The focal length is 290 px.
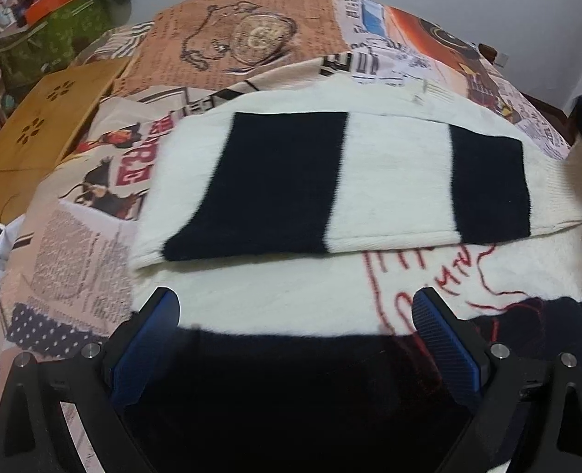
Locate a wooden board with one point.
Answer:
[40, 143]

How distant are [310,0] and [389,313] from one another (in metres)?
0.644

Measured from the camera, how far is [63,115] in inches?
15.06

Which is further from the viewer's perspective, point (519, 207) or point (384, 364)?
point (519, 207)

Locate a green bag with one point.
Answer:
(48, 36)

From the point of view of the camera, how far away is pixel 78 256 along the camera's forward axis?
0.193 m

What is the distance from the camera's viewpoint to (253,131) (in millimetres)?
230

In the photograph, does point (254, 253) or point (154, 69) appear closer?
point (254, 253)

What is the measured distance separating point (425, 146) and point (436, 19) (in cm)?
143.8

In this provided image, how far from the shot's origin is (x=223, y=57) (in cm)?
42.1

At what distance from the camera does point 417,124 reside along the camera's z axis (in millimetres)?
222

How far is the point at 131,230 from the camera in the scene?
213 mm

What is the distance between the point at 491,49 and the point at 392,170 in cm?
88.9

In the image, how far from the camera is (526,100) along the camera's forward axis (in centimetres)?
33.3

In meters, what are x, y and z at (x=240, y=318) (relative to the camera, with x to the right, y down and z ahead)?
(-0.029, 0.048, 0.159)

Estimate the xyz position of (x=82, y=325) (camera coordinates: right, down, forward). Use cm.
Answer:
(-16.2, 7.3, 16.9)

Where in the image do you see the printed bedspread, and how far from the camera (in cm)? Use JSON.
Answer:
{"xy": [247, 33], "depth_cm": 42.4}

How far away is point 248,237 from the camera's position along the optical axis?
7.34 inches

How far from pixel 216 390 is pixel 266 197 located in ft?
0.435

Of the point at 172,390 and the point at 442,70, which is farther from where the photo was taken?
the point at 442,70
